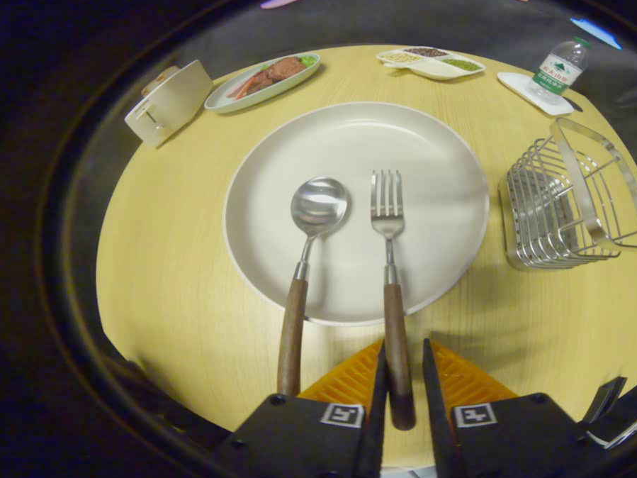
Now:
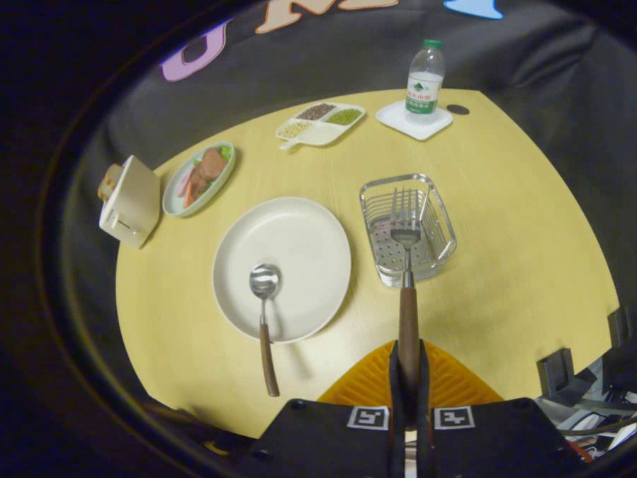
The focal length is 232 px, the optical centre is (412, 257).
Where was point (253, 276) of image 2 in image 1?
[304, 192]
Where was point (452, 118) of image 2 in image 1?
[571, 109]
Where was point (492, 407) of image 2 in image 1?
on the gripper
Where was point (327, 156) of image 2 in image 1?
[438, 89]
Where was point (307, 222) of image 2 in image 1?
[413, 144]
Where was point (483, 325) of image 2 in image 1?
[581, 337]
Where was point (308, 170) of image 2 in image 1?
[417, 95]
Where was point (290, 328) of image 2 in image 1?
[339, 295]
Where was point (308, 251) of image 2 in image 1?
[405, 180]
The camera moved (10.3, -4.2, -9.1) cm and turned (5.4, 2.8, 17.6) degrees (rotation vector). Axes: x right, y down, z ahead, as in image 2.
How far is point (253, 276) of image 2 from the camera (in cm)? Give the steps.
Same point in image 1: (304, 192)
Lens distortion: too large to triangulate
Depth ≈ 26.0 cm
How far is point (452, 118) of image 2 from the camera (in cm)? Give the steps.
Same point in image 1: (571, 109)
Lens distortion: too large to triangulate
Depth ≈ 41.9 cm
